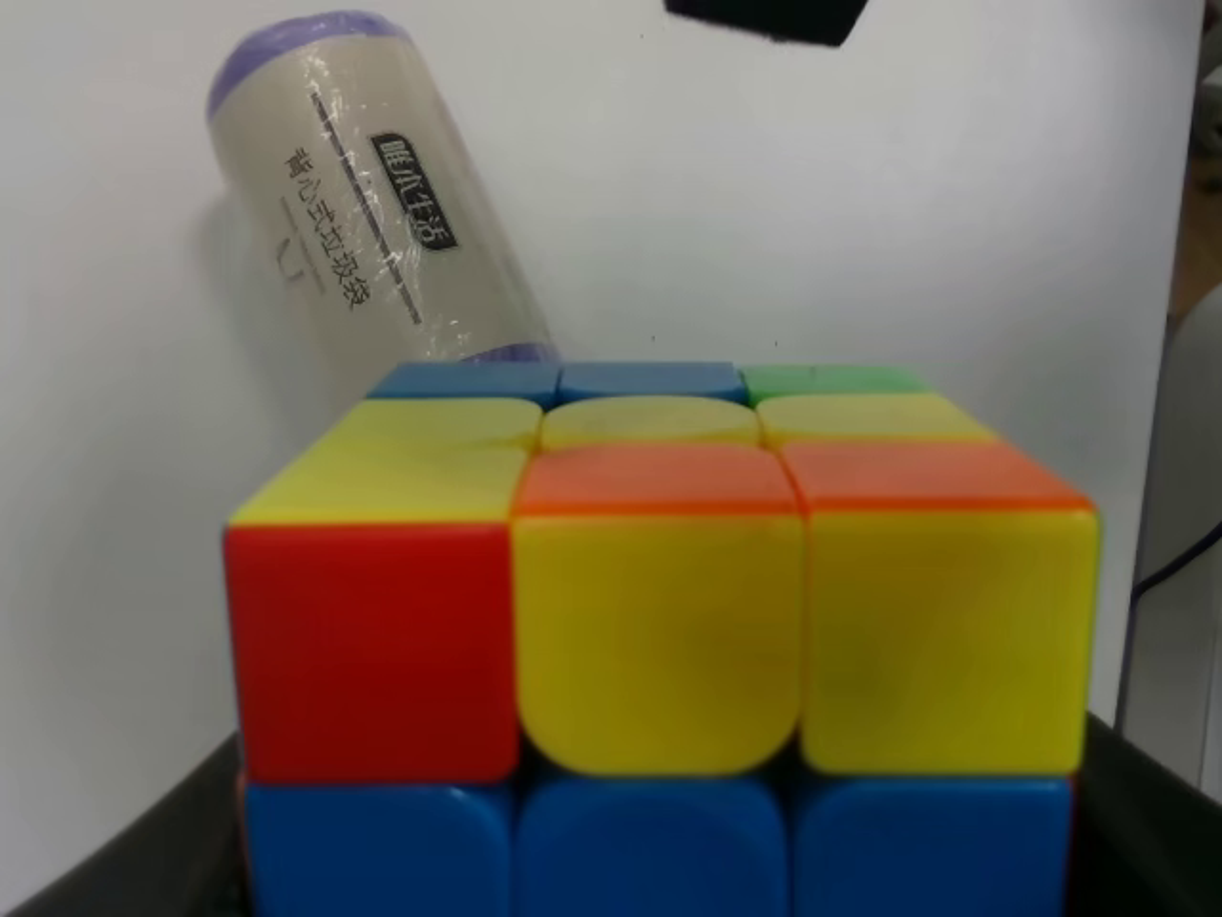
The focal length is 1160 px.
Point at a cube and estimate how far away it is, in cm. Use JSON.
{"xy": [655, 549], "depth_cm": 7.2}
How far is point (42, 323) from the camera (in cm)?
34.7
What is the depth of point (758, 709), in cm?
7.4
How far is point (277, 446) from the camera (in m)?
0.341
